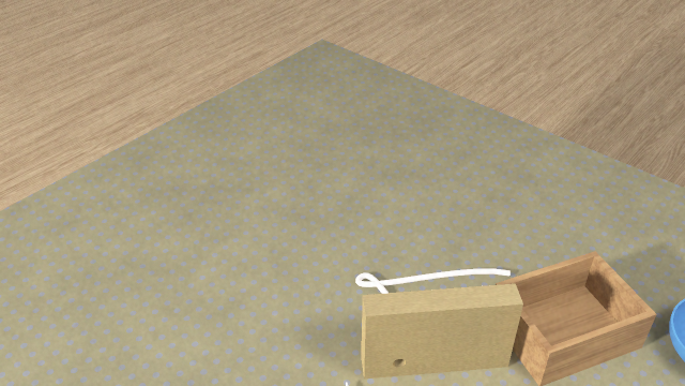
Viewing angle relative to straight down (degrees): 50
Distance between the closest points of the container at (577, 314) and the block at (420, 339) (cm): 0.9
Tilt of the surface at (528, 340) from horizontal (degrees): 90
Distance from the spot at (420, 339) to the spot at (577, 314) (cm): 20.6
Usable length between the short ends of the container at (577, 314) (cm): 11.7
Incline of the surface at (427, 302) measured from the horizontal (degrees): 0
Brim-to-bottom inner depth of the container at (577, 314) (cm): 4.8
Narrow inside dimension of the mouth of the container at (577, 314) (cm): 8.6
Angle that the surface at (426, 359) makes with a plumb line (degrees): 0
